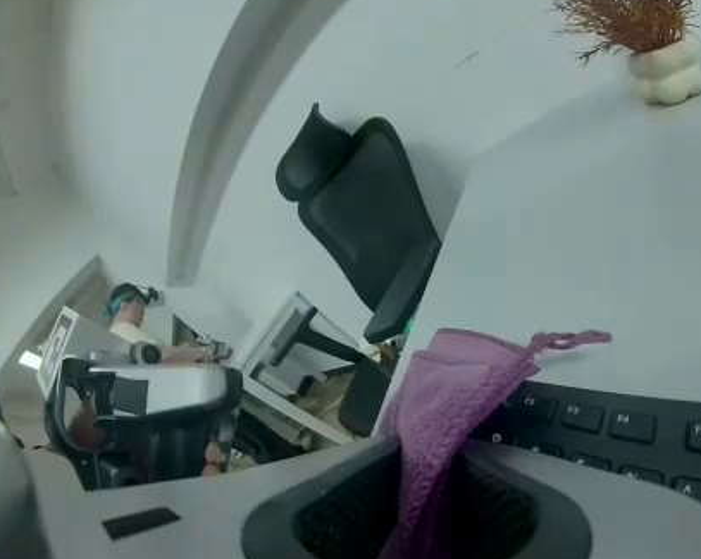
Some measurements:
- Which is farther away in this picture, point (248, 159) or point (522, 179)?
- That would be point (248, 159).
- How far is point (583, 375) from me, looking through this camera? Roughly is fine.
- I'd estimate 9 cm.
- What's the spatial distance between point (583, 375) and point (367, 422)? Roughly is fine.
- I'd say 66 cm.
- Is point (367, 422) less than 100 cm away from where the picture was taken? Reply YES or NO.
- YES
- What's the range from the camera to point (648, 198)? Roughly is fine.
- Looks like 12 cm.
